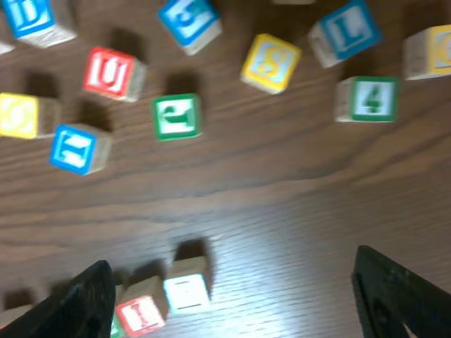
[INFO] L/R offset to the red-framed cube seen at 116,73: 3 in left
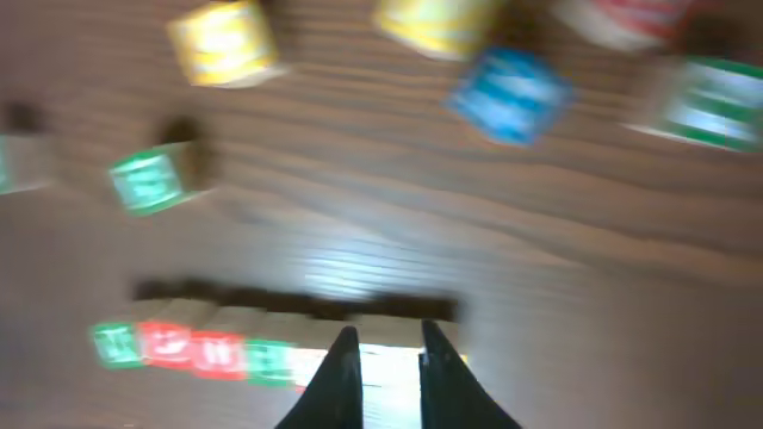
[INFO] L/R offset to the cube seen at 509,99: 2 in right
